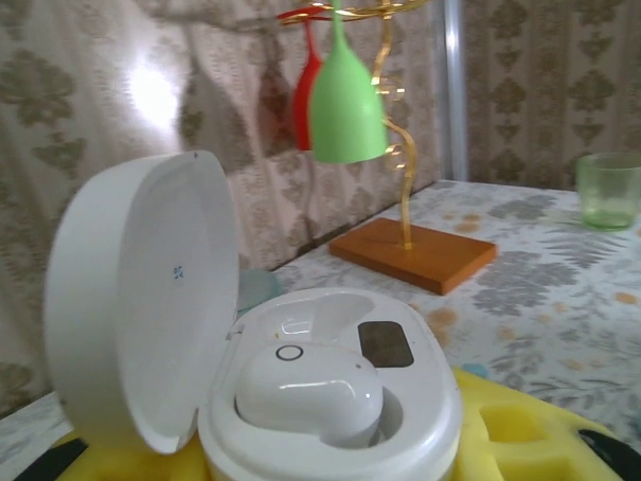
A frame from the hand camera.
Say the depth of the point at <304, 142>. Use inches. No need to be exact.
22

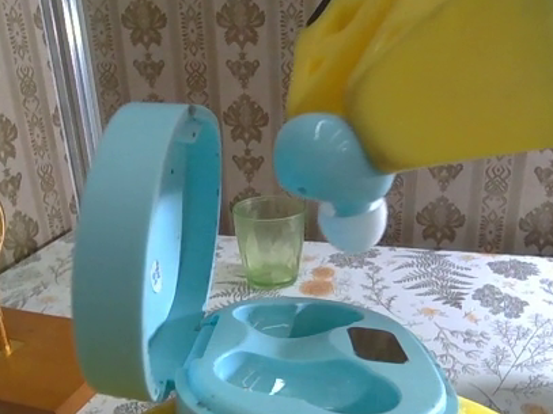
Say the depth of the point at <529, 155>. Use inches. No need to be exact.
27

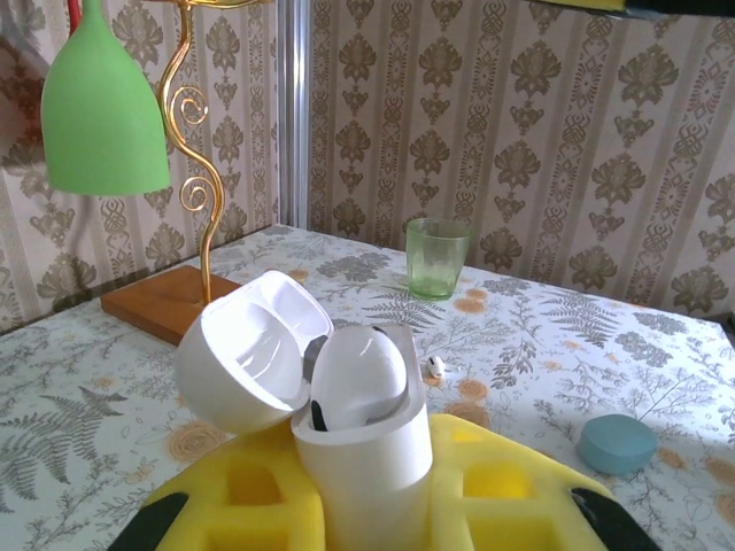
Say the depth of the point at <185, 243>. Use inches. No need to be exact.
26

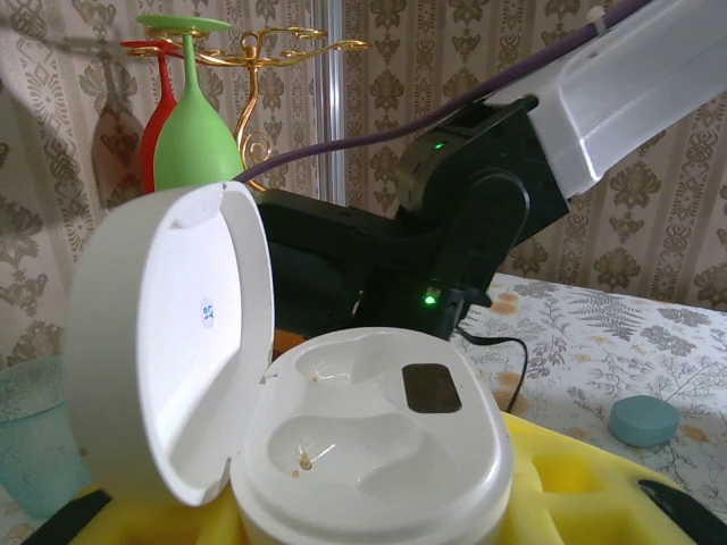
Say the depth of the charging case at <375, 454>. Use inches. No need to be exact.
2

